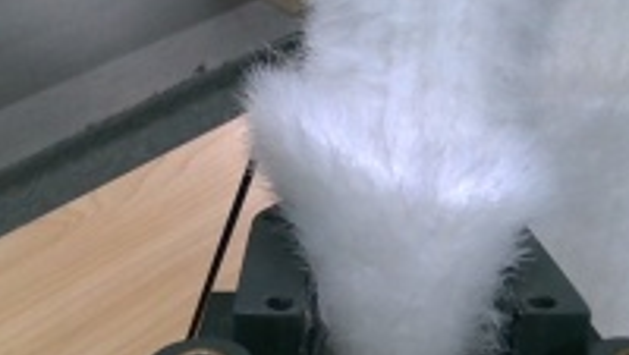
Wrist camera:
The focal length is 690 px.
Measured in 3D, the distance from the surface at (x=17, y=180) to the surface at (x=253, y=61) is 59.7 centimetres.
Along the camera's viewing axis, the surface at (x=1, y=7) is 185.3 centimetres out.
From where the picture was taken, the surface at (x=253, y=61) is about 163.9 centimetres away.
